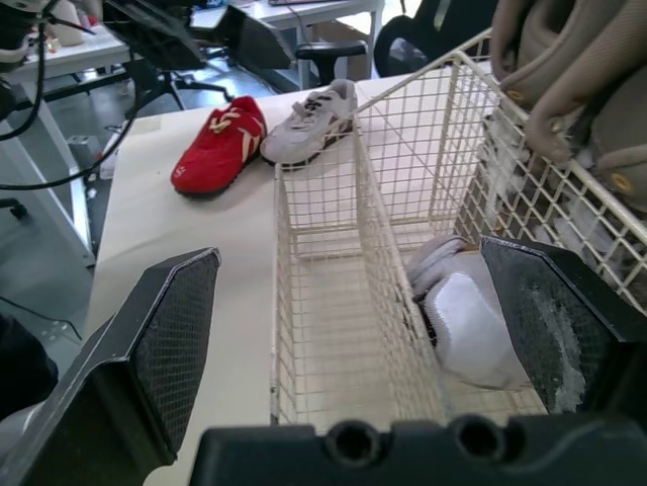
Is the red shoe located at x=225, y=146 under 3.8 centimeters across? Yes or no? No
Does the red shoe located at x=225, y=146 need moving right or left to be centred horizontally in the frame? right
i want the red shoe located at x=225, y=146 where the small white shoe located at x=308, y=131 is. how far left/right, up/down and forward/back in camera terms? (Unit: cm) Count right and up and forward as positive. [9.9, 2.3, 1.8]
